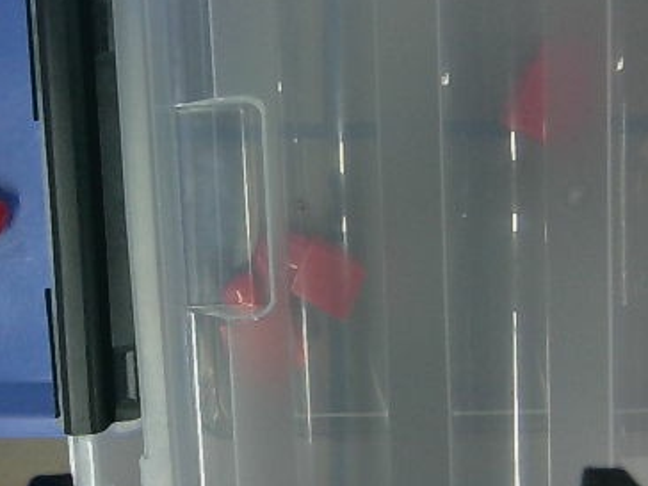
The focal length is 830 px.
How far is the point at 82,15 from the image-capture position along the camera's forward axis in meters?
0.293

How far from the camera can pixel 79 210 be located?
30.3 centimetres

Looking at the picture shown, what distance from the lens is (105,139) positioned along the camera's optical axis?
306 millimetres

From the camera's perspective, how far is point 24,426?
474mm

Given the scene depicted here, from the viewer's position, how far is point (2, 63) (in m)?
0.464

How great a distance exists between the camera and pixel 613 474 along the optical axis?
15.2 centimetres

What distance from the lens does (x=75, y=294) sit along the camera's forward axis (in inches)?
12.10

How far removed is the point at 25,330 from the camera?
49.5cm

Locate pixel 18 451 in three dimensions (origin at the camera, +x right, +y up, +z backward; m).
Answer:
(-0.182, -0.124, -0.495)

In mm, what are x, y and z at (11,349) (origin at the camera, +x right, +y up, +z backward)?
(-188, -65, -497)

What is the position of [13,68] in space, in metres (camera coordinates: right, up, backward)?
(-0.179, 0.100, -0.464)

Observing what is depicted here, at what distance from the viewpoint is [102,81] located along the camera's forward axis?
0.989 ft
